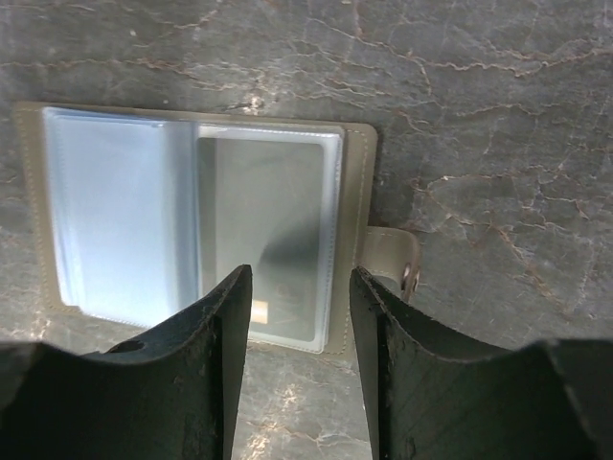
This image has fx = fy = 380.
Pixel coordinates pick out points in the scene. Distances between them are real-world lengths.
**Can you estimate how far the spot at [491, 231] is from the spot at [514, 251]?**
0.5 in

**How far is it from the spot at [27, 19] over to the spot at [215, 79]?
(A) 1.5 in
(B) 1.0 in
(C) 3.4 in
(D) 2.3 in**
(C) 3.4 in

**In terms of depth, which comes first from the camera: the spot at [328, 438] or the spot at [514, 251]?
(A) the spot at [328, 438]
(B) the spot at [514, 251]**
(B) the spot at [514, 251]

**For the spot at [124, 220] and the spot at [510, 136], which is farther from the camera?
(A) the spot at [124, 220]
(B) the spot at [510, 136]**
(A) the spot at [124, 220]

